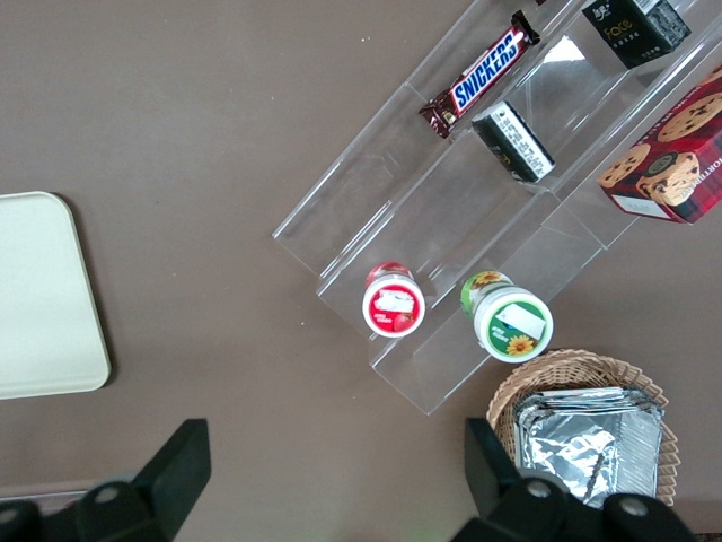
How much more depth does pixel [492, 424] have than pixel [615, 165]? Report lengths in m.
0.170
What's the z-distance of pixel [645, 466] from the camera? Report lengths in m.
0.537
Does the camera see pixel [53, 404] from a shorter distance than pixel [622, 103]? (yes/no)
no
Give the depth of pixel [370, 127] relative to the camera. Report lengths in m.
0.510
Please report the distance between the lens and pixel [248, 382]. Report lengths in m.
0.587
